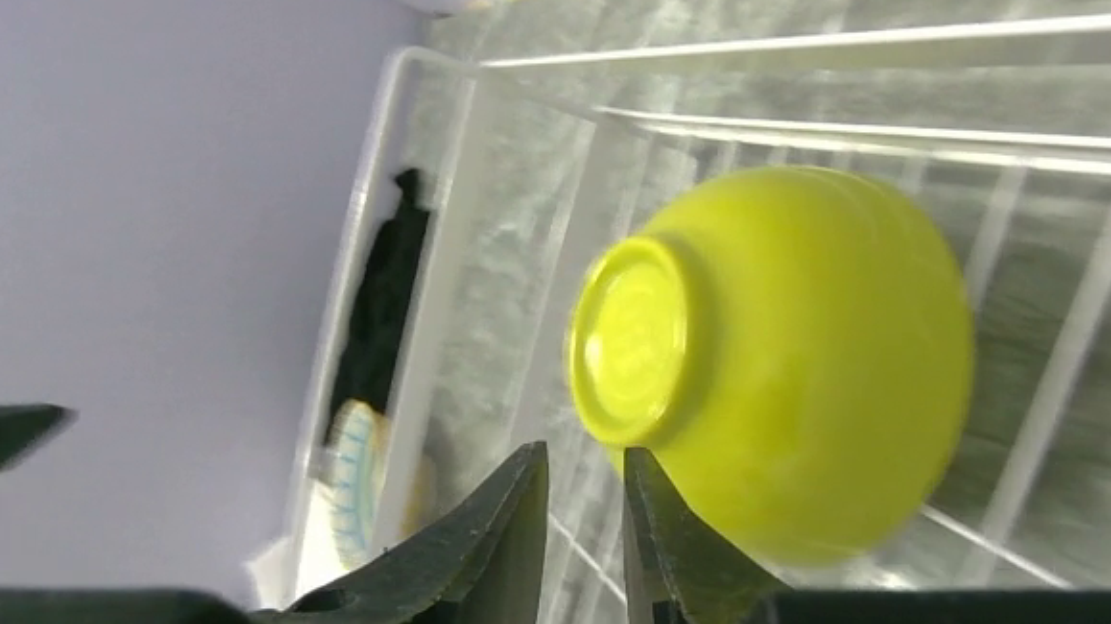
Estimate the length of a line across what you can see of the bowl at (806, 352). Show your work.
Actual size ~ 8.8 cm
Edge pixels: (640, 232), (945, 467)
Apparent size = sqrt((945 - 640)**2 + (467 - 232)**2) = 385 px
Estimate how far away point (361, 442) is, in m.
0.60
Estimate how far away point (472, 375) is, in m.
0.53
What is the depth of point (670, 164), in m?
0.36
